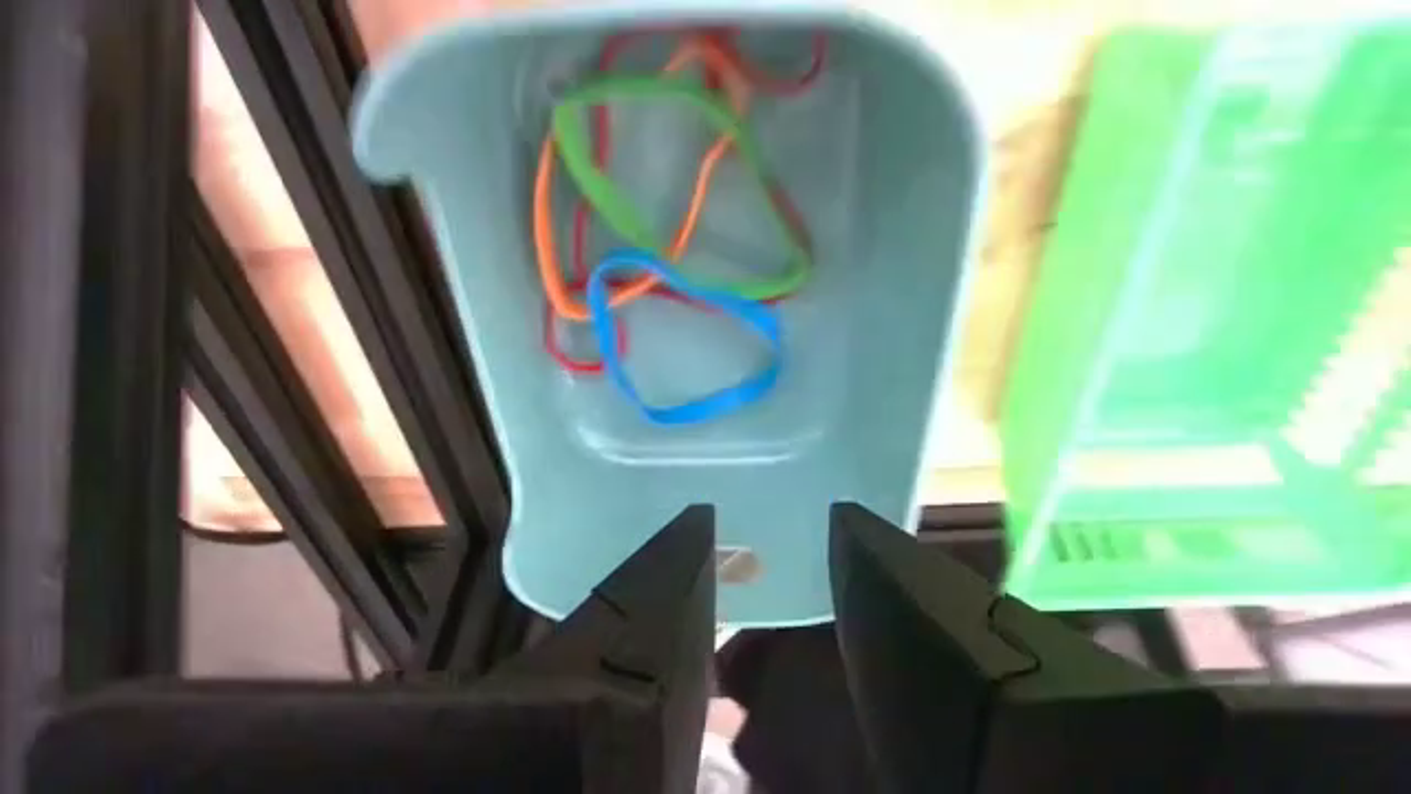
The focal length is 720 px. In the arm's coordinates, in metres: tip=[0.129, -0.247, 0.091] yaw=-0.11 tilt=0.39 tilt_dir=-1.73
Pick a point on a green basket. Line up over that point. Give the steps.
Green basket: pixel (1207, 417)
Going straight down, the gripper lands at: (759, 218)
Gap right in the picture ≈ 0.146 m
Gap up in the picture ≈ -0.068 m
Picture right, in the arm's axes = (cos(yaw), sin(yaw)) = (cos(-0.11), sin(-0.11)) = (0.994, -0.110)
Picture up, in the arm's axes = (-sin(yaw), cos(yaw)) = (0.110, 0.994)
Move = gap right · picture right + gap up · picture up = 0.146 · (0.994, -0.110) + (-0.068) · (0.110, 0.994) = (0.138, -0.084) m
New position = tip + move = (0.129, -0.247) + (0.138, -0.084) = (0.267, -0.331) m
Distance to move = √(0.138² + (-0.084)²) = 0.162 m
Lined up before the move (within 0.02 m)? 0.162 ≥ 0.02, so no
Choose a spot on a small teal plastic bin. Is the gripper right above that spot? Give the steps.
Small teal plastic bin: pixel (869, 142)
Going straight down, the gripper lands at: (759, 218)
Gap right in the picture ≈ 0.025 m
Gap up in the picture ≈ 0.022 m
Picture right, in the arm's axes = (cos(yaw), sin(yaw)) = (cos(-0.11), sin(-0.11)) = (0.994, -0.110)
Picture up, in the arm's axes = (-sin(yaw), cos(yaw)) = (0.110, 0.994)
Move = gap right · picture right + gap up · picture up = 0.025 · (0.994, -0.110) + 0.022 · (0.110, 0.994) = (0.027, 0.019) m
New position = tip + move = (0.129, -0.247) + (0.027, 0.019) = (0.156, -0.228) m
Distance to move = √(0.027² + 0.019²) = 0.033 m
Lined up (within 0.02 m)? 0.033 ≥ 0.02, so no
